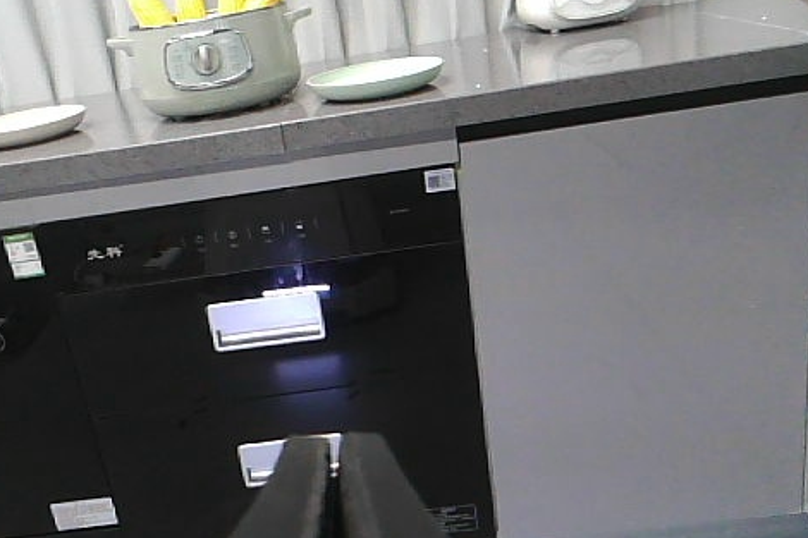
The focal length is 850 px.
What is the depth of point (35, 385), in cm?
127.9
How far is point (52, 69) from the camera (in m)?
1.75
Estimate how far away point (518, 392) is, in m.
1.27
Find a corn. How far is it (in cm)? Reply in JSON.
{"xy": [146, 6], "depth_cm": 127.1}
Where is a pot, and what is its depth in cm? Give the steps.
Pixel: (234, 61)
Edges: (207, 17), (222, 110)
Apparent size = √((222 − 207)² + (110 − 17)²) = 94 px
True size ≈ 12.6 cm
Distance = focal length × true size / apparent size = 850 × 12.6 / 94 = 113.9 cm
